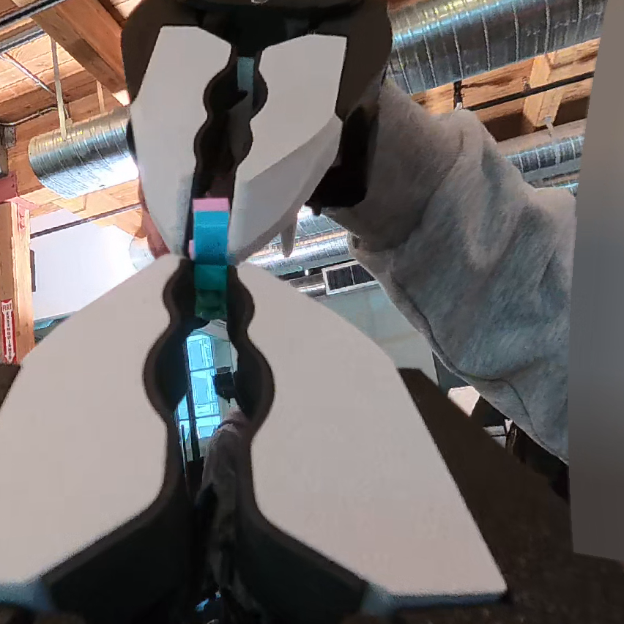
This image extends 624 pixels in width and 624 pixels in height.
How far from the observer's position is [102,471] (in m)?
0.073

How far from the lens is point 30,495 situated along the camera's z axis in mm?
68

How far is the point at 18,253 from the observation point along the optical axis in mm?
3799

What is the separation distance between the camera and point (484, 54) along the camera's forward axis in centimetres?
285.0

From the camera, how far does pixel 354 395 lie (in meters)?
0.092

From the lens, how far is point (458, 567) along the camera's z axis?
7.0 centimetres

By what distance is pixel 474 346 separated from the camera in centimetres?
31.9
